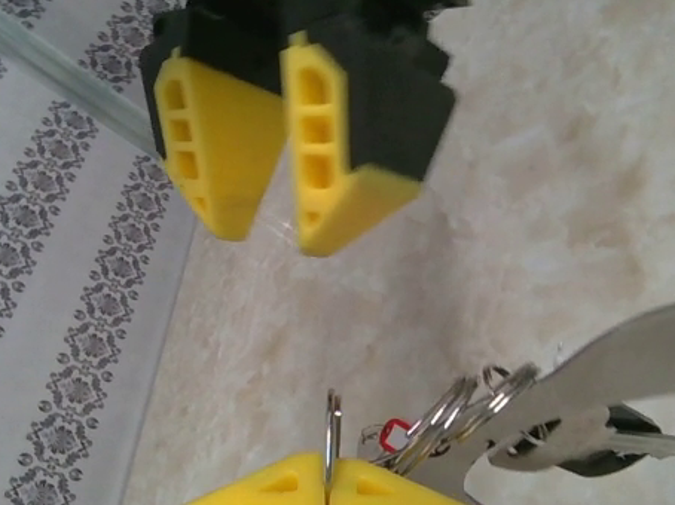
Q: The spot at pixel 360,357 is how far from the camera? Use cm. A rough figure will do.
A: 45
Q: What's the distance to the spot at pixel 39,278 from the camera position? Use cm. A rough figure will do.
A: 69
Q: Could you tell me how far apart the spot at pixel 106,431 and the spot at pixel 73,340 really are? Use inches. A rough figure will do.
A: 4
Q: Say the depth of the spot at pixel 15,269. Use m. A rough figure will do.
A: 0.67
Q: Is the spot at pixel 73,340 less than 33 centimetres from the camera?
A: No.
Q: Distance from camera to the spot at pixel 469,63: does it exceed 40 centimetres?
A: Yes.
